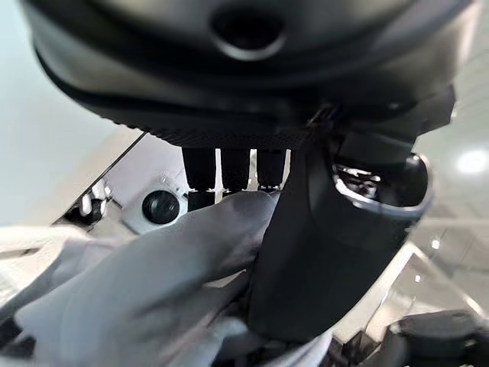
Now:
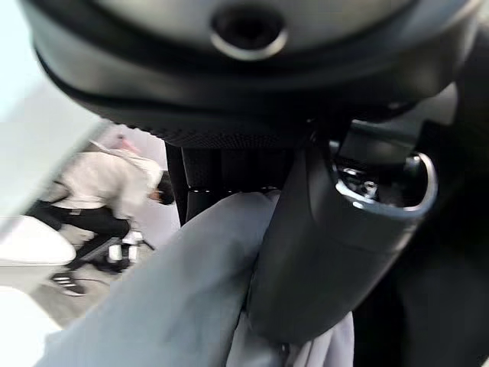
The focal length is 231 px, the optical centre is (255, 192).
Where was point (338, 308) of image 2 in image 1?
on the gripper
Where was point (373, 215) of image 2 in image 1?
on the gripper
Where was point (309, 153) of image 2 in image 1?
on the gripper
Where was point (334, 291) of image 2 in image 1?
on the gripper
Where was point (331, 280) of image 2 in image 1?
on the gripper
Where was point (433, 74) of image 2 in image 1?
on the gripper
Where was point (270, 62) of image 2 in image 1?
on the gripper
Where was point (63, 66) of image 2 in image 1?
on the gripper
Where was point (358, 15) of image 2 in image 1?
on the gripper
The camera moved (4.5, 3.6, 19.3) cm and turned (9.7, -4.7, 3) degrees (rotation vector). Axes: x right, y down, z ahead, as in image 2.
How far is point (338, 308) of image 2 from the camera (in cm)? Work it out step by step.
Match in image 1: it moves with the camera, so can't triangulate
Depth by eye ~ 7.5 cm
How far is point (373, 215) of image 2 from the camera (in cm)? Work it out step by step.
Match in image 1: it moves with the camera, so can't triangulate
Depth by eye ~ 5.5 cm
